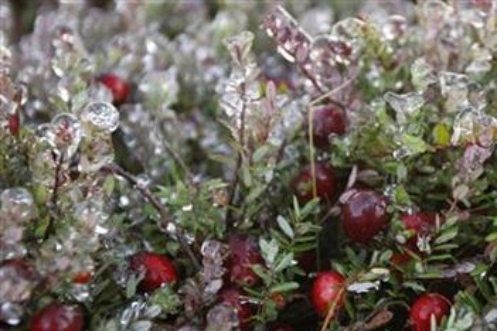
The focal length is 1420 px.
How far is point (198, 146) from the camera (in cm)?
55.9
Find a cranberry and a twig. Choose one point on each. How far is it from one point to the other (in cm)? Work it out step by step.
Cranberry: at (57, 327), depth ≈ 40.6 cm
Twig: at (157, 208), depth ≈ 46.5 cm
Difference across the image ≈ 4.0 cm
Depth difference = 46.5 − 40.6 = 5.9 cm
Total distance = √(difference across the image² + depth difference²) = √(4.0² + 5.9²) = 7.1 cm
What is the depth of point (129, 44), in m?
0.608
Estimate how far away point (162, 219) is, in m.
0.465
